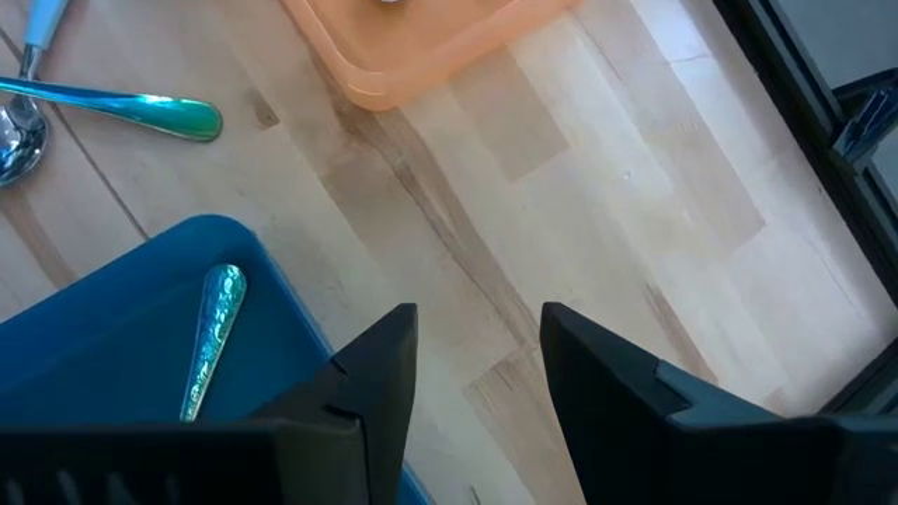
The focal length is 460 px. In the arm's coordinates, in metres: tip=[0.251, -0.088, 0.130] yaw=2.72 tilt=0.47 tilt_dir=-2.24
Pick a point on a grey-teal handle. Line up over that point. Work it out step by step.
Grey-teal handle: at (185, 118)
Where the gripper would land: (435, 312)
Error right in the picture ≈ -0.126 m
Error up in the picture ≈ 0.095 m
Picture right, in the arm's axes = (cos(yaw), sin(yaw)) = (cos(2.72), sin(2.72)) = (-0.912, 0.409)
Picture up, in the arm's axes = (-sin(yaw), cos(yaw)) = (-0.409, -0.912)
Move = error right × picture right + error up × picture up = -0.126 × (-0.912, 0.409) + 0.095 × (-0.409, -0.912) = (0.076, -0.138) m
Goal = tip + move = (0.251, -0.088) + (0.076, -0.138) = (0.327, -0.226) m
Length of the move = √(0.076² + (-0.138)²) = 0.158 m
Lined up before moving (within 0.02 m)? 0.158 ≥ 0.02, so no
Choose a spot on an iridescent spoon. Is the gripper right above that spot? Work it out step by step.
Iridescent spoon: at (226, 281)
Where the gripper would land: (435, 312)
Error right in the picture ≈ -0.103 m
Error up in the picture ≈ 0.015 m
Picture right, in the arm's axes = (cos(yaw), sin(yaw)) = (cos(2.72), sin(2.72)) = (-0.912, 0.409)
Picture up, in the arm's axes = (-sin(yaw), cos(yaw)) = (-0.409, -0.912)
Move = error right × picture right + error up × picture up = -0.103 × (-0.912, 0.409) + 0.015 × (-0.409, -0.912) = (0.088, -0.056) m
Goal = tip + move = (0.251, -0.088) + (0.088, -0.056) = (0.339, -0.144) m
Length of the move = √(0.088² + (-0.056)²) = 0.104 m
Lined up (within 0.02 m)? 0.104 ≥ 0.02, so no
